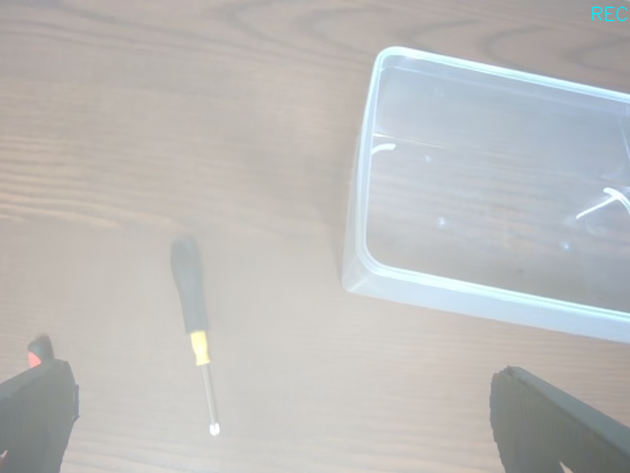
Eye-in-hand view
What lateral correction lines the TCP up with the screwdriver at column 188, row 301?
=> Around 74 mm to the left.
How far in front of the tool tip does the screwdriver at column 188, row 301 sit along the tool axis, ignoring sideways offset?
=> Around 202 mm to go.
